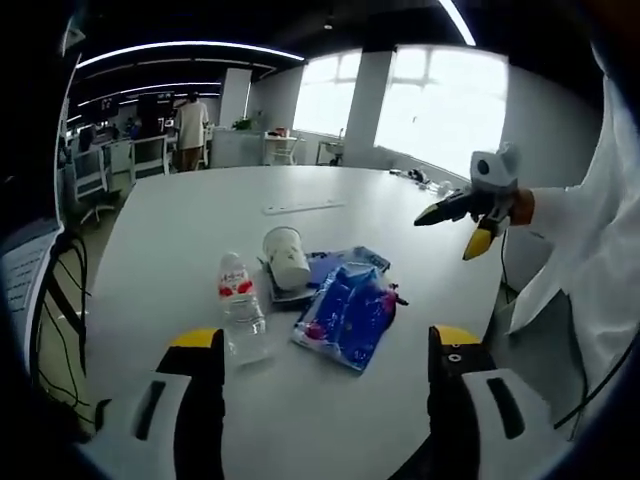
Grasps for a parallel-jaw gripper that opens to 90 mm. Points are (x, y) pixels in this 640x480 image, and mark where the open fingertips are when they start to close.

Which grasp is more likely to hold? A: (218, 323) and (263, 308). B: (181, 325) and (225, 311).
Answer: A

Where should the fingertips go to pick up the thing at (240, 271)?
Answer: [[212, 302], [260, 295]]

